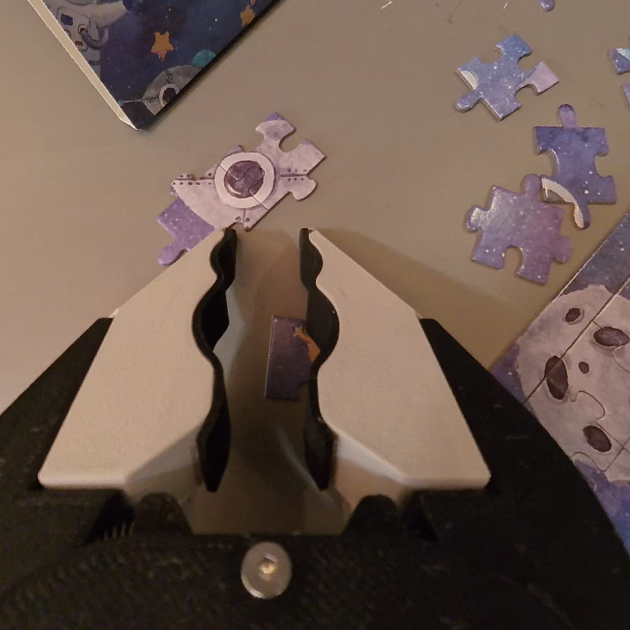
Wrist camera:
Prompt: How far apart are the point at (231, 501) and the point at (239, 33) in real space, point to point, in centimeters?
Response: 17.2

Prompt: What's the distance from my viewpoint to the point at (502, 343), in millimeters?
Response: 156

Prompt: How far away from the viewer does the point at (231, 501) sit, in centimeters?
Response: 13.9

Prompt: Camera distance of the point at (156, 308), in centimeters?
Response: 9.5

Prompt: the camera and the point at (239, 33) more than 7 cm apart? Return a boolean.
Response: true

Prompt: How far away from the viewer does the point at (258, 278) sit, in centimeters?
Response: 14.9

